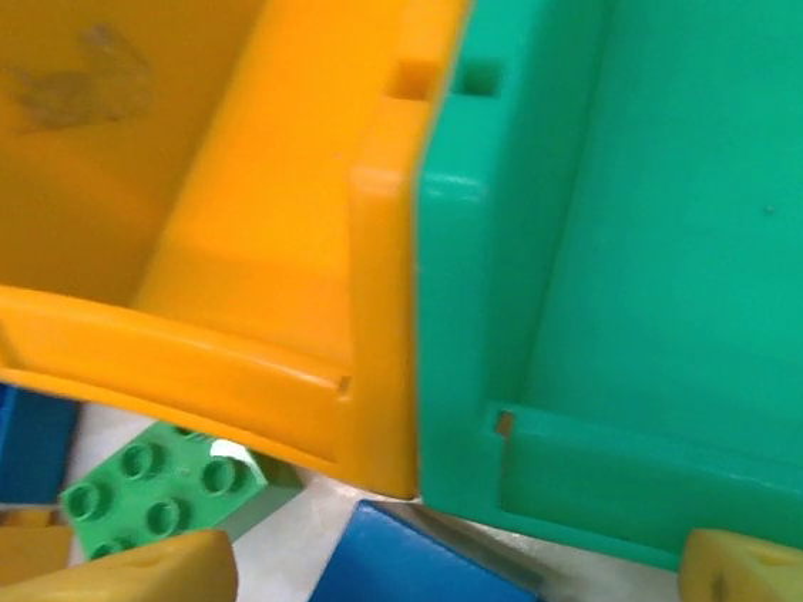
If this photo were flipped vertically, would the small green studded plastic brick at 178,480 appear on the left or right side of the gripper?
left
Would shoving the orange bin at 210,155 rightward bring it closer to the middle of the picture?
yes
